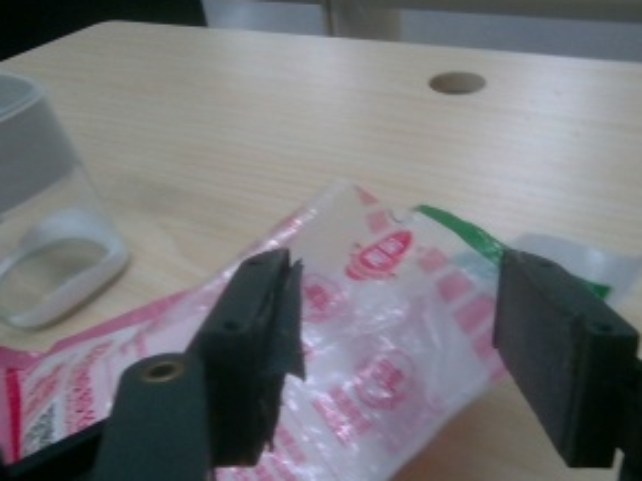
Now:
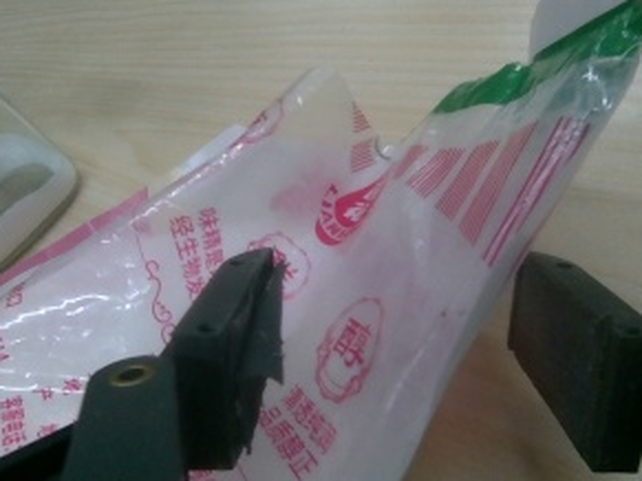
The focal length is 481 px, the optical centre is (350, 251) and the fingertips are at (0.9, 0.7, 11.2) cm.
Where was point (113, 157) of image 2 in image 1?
[157, 245]
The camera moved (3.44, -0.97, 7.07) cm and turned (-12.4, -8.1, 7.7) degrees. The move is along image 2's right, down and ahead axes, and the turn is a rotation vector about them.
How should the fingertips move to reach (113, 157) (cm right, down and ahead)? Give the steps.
Match in image 1: (157, 245)
Lens distortion: small
With the camera's turn undone = (157, 245) rotated by (12.4, 8.1, -7.7) degrees = (223, 163)
Disparity in x = 223 − 113 = 110 px
Pixels from centre = 223 − 350 = -127 px
Depth = (focal length × move right − pixels from centre × move ahead) / disparity = (481 × 3.44 − (-127) × 7.07) / 110 = (1654.64 − (-897.89)) / 110 = 2552.53 / 110 = 23.2 cm
Right of the camera = (x − centre x) × depth / focal length = (113 − 350) × 23.2 / 481 = -11.4 cm
Down from the camera = (y − centre y) × depth / focal length = (157 − 251) × 23.2 / 481 = -4.5 cm
Offset = (right, down, depth) − fingertips = (-11.4, -4.5, 23.2) − (0.9, 0.7, 11.2) = (-12.3, -5.2, 12.0) cm
Would the fingertips close on that exact spot? no
